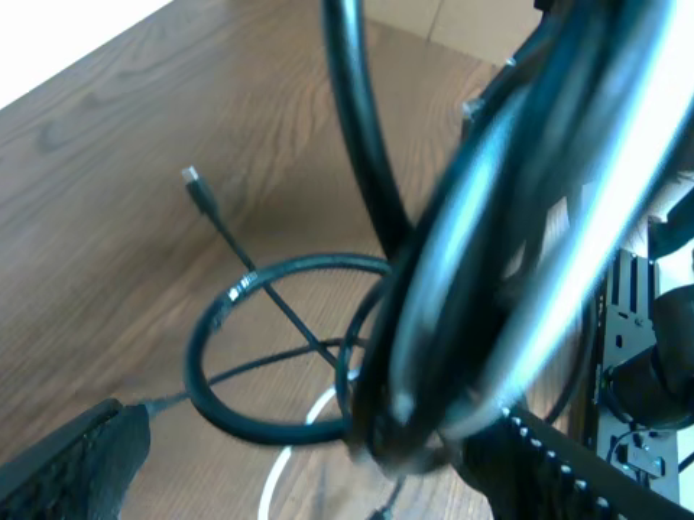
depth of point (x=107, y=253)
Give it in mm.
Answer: roughly 457 mm
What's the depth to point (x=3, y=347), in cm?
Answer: roughly 38 cm
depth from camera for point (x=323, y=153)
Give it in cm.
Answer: roughly 61 cm
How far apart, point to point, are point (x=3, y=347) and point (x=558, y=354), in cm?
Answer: roughly 53 cm
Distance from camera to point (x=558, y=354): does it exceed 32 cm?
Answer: yes
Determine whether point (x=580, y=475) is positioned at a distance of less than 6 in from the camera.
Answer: yes
